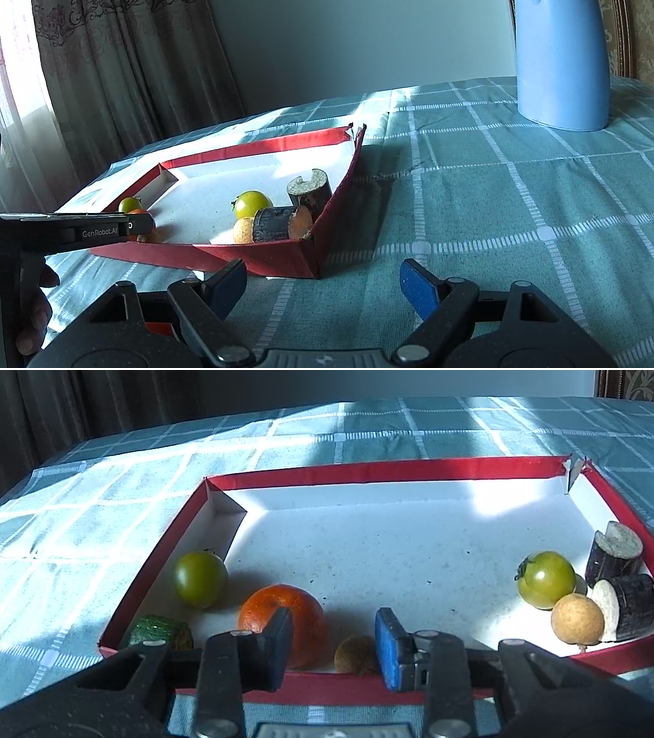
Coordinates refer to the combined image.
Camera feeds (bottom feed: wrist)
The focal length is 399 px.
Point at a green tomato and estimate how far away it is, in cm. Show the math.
Pixel: (200, 579)
Edges: (198, 550), (204, 609)
Size in pixels = √((204 - 198)² + (609 - 550)²) = 59 px
Physical size ≈ 3.5 cm
Distance from the camera = focal length × physical size / size in pixels = 399 × 3.5 / 59 = 23.7 cm
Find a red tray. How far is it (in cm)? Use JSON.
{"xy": [399, 472], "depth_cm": 31.0}
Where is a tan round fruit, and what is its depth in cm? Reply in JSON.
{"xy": [577, 619], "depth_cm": 16.8}
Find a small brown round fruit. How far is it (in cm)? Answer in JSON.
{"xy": [356, 654], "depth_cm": 16.9}
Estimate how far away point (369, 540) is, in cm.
27.9
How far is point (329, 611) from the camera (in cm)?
22.6
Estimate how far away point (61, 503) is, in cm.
39.3
